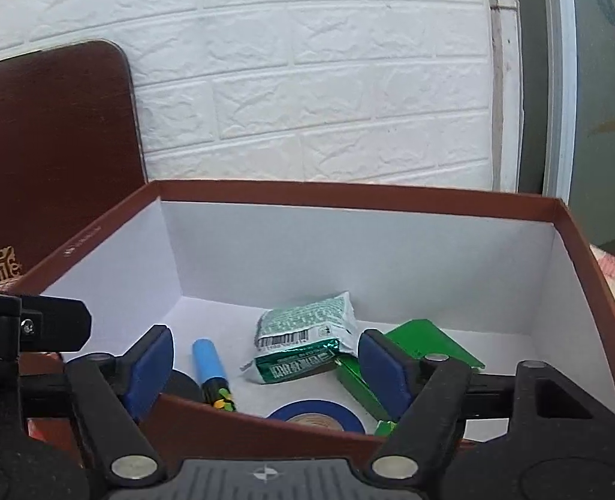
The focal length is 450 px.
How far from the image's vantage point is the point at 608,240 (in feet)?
2.416

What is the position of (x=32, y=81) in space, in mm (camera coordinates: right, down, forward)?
(-270, -165, 356)

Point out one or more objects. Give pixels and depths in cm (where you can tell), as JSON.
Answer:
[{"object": "blue tape roll", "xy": [314, 416]}, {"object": "blue-capped marker", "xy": [211, 362], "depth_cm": 26.5}, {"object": "flat green box", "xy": [431, 341], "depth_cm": 26.4}, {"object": "green snack packet", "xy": [306, 335], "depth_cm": 26.0}]

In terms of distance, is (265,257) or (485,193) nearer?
(485,193)

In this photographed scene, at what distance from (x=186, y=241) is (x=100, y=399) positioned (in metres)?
0.257

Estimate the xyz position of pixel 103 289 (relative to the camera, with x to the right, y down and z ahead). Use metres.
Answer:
(-0.127, 0.026, 0.258)

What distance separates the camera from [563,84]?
543 millimetres

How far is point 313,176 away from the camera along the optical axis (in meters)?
0.516

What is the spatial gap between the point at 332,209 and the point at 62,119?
29.5cm

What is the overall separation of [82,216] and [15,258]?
95mm

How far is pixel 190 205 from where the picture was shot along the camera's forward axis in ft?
1.000

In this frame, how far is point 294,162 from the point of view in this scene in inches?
19.77

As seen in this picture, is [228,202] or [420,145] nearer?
[228,202]

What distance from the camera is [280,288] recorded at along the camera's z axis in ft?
1.047

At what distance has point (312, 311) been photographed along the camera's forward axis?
0.898 feet

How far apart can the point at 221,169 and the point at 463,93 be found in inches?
12.98

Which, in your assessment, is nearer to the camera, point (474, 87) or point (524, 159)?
point (474, 87)

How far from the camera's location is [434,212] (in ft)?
0.869
